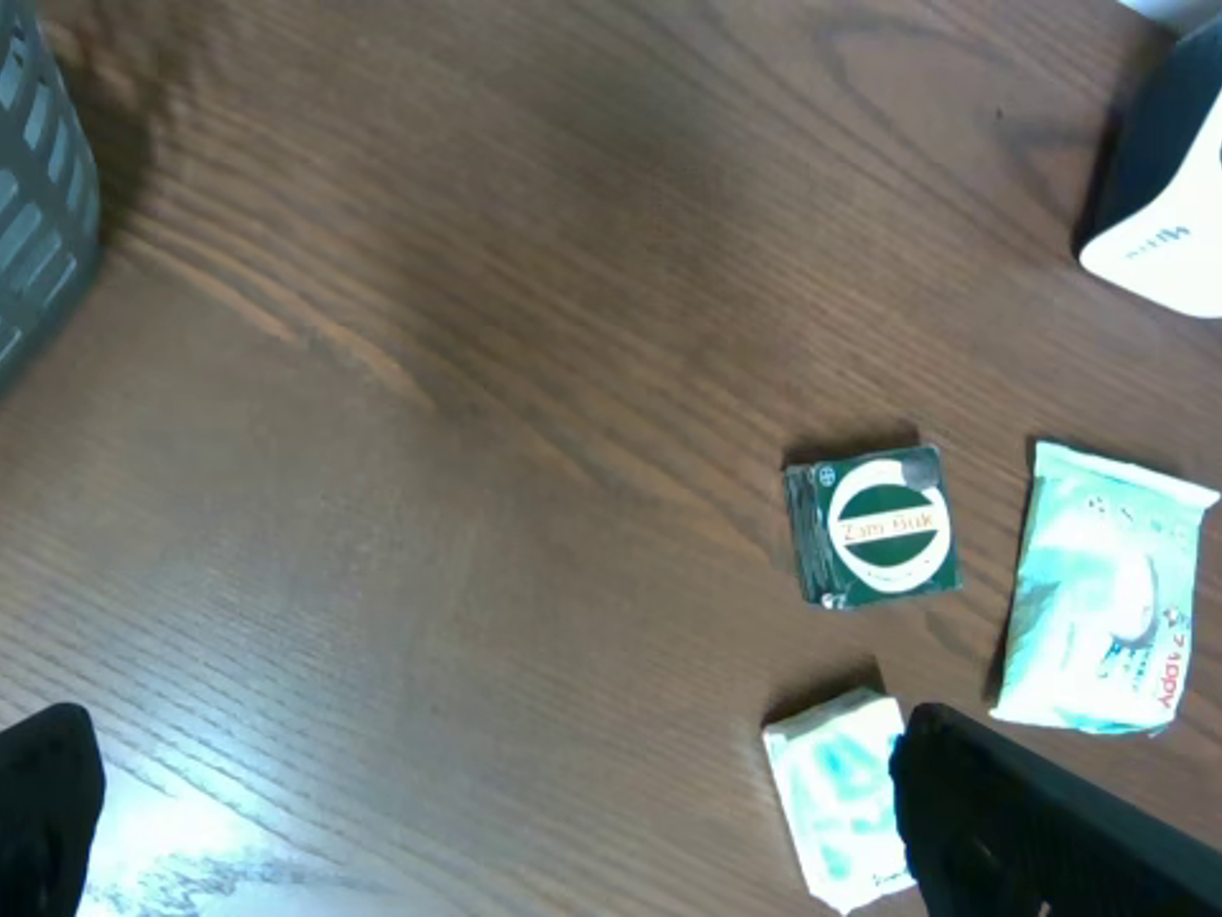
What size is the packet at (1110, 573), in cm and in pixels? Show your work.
Physical size ≈ 12.5 cm
Edges: (1085, 728), (1129, 464)
Apparent size = sqrt((1129 - 1085)^2 + (728 - 464)^2) = 268 px
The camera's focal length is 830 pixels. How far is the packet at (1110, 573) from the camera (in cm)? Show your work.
Distance from the camera = focal length * physical size / apparent size = 830 * 12.5 / 268 = 38.7 cm
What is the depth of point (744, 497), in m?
0.37
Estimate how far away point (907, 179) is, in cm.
39.7
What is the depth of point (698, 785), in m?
0.35
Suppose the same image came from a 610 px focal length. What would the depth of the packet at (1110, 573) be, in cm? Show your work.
Distance from the camera = focal length * physical size / apparent size = 610 * 12.5 / 268 = 28.5 cm
